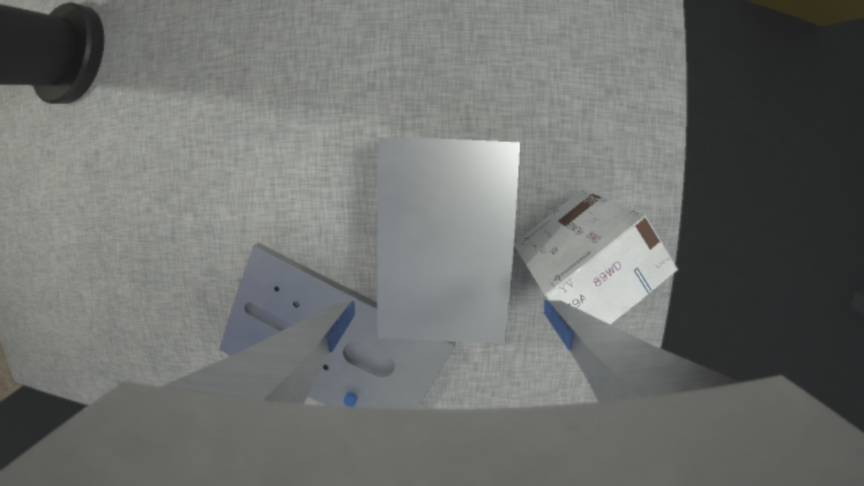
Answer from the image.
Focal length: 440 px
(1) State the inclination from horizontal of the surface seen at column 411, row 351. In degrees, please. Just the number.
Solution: 0
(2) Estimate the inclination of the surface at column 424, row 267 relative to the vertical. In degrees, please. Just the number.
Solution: 90
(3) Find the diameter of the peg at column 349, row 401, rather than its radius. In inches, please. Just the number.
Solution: 0.4
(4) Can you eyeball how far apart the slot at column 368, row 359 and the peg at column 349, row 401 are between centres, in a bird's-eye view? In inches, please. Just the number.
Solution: 1.5
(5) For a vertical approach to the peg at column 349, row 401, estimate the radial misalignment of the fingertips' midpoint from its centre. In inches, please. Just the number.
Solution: 5.6
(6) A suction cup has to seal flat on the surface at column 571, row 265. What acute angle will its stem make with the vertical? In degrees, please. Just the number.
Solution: 89
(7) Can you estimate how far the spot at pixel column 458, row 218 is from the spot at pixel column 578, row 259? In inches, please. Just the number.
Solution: 2.7
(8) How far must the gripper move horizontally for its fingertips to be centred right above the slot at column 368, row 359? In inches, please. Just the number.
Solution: 4.2
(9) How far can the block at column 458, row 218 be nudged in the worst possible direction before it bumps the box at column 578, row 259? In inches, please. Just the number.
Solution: 0.4
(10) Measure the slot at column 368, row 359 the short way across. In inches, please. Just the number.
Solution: 0.8
